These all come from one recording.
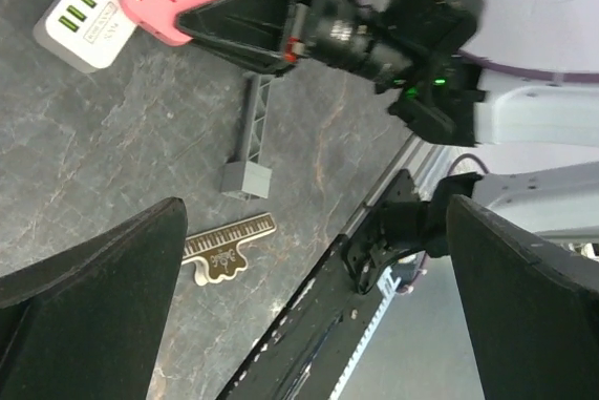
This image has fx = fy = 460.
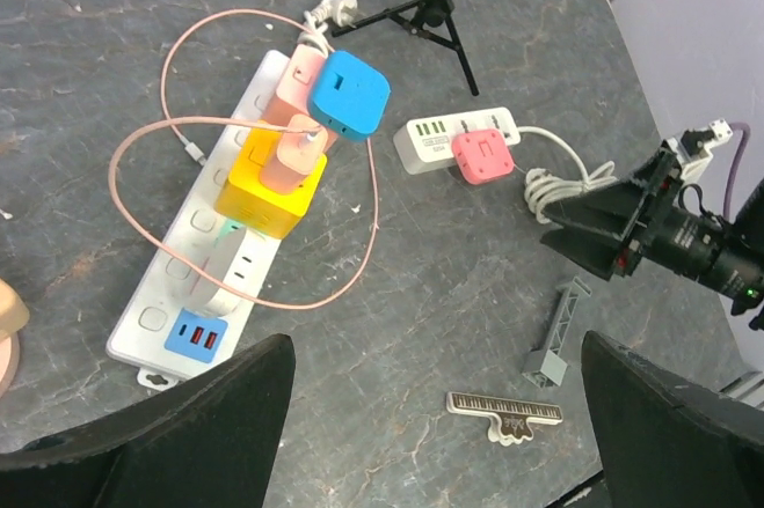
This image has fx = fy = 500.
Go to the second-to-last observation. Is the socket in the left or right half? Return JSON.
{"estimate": "left"}
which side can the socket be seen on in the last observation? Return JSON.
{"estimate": "left"}
